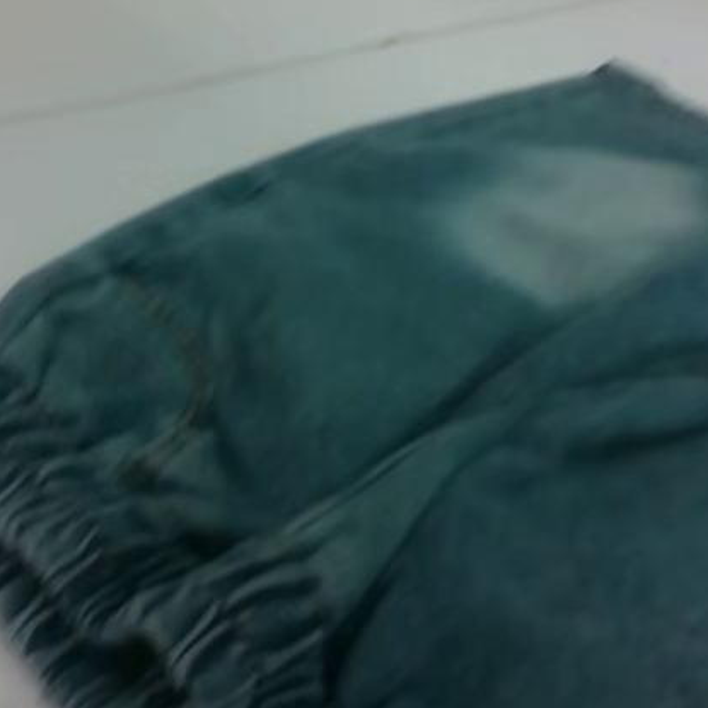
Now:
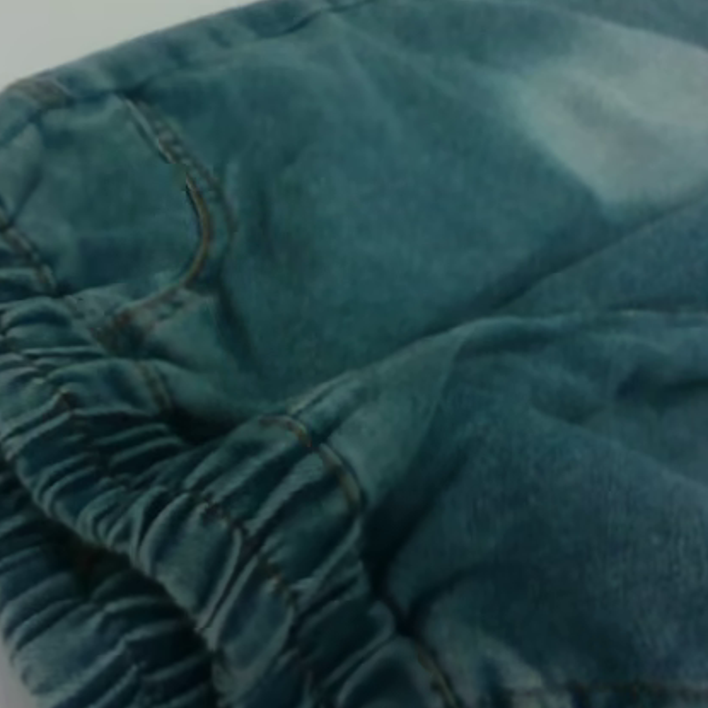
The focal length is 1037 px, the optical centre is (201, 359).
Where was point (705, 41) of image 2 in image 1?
[619, 151]
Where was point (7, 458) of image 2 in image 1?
[54, 593]
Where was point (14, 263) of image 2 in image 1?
[42, 427]
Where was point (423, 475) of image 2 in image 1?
[403, 560]
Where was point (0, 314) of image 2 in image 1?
[36, 472]
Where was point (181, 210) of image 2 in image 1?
[175, 364]
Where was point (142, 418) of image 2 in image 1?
[163, 545]
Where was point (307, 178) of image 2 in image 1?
[280, 321]
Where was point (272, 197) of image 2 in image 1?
[251, 342]
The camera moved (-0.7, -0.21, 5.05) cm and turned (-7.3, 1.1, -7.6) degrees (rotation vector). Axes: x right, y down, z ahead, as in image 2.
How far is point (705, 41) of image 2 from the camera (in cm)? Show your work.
Match in image 1: (619, 151)
Lens distortion: small
With the camera's turn undone = (619, 151) rotated by (7.3, -1.1, 7.6) degrees = (642, 70)
Shift in x = 642 − 705 = -63 px
Pixels from centre = 642 − 201 = 441 px
Depth = (focal length × move right − pixels from centre × move ahead) / shift = (1037 × (-0.7) − 441 × 5.05) / (-63) = (-725.9 − 2227.05) / (-63) = -2952.95 / (-63) = 46.9 cm
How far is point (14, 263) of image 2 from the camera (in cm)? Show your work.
Match in image 1: (42, 427)
Lens distortion: small
With the camera's turn undone = (42, 427) rotated by (7.3, -1.1, 7.6) degrees = (23, 272)
Shift in x = 23 − 14 = 9 px, too small to triangulate
Depth by eye ≈ 25.6 cm
